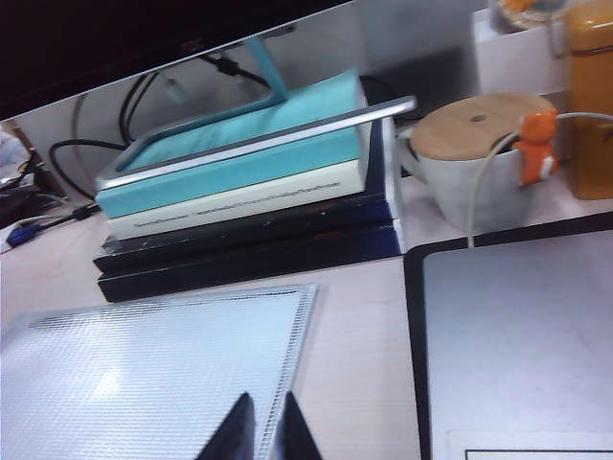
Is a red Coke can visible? No
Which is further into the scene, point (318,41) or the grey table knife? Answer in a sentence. This photo doesn't show any grey table knife.
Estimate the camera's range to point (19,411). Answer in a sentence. The camera is 33.6 centimeters from point (19,411).
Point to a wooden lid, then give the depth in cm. (467,134), 32.0 centimeters
